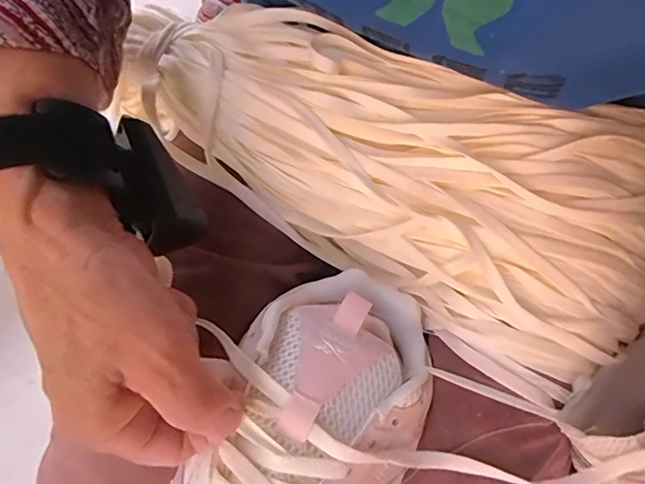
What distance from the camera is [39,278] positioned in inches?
7.27

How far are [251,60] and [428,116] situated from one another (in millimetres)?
110

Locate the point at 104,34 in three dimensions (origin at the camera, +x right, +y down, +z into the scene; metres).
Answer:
(-0.100, -0.097, 0.232)

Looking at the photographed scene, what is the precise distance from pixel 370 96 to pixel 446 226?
8.8 centimetres

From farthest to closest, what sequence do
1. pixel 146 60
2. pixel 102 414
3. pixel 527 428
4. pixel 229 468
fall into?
pixel 146 60
pixel 527 428
pixel 229 468
pixel 102 414

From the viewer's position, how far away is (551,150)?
0.258 meters

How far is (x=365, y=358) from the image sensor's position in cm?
25.3

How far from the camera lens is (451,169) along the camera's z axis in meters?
0.276

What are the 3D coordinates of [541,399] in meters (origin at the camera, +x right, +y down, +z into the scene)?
(0.126, 0.090, 0.265)

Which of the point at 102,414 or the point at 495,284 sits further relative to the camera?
the point at 495,284

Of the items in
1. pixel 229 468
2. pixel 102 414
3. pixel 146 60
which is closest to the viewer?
pixel 102 414

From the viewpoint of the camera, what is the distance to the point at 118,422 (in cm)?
19.7

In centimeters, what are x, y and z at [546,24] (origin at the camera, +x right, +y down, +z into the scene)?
(10.0, -9.7, 20.0)

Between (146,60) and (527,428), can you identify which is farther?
(146,60)

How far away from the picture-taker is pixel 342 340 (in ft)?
0.828

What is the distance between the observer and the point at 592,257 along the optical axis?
26.2cm

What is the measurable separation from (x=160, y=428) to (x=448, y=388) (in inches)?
6.01

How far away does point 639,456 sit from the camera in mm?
220

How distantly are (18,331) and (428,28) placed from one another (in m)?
0.629

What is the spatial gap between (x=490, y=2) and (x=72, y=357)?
22.3 cm

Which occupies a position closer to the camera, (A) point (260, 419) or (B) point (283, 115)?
(A) point (260, 419)

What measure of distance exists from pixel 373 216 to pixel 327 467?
0.135 m

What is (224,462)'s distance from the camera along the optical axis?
232 millimetres
